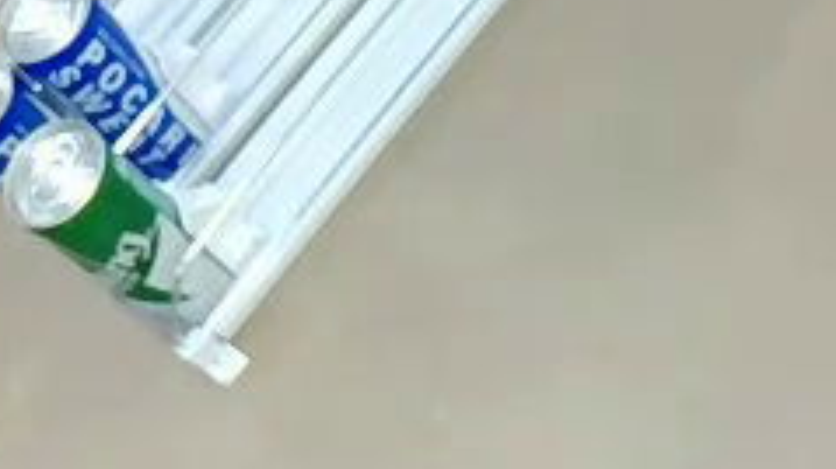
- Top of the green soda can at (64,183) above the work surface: 146 millimetres
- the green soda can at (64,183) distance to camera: 527 millimetres
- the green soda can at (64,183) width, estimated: 47 millimetres
